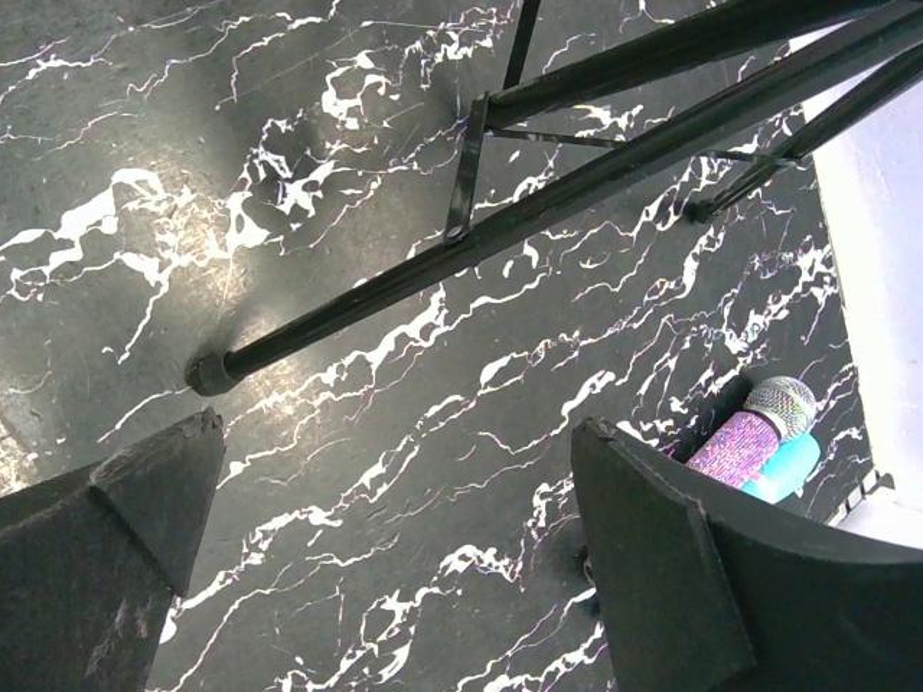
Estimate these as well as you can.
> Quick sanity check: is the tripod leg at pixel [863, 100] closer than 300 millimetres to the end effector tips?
yep
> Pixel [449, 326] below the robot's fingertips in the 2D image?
nope
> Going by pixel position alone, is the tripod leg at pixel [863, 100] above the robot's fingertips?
yep
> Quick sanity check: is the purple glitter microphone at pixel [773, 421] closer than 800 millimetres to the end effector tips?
yep
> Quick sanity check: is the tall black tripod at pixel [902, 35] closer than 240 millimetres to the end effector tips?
yep
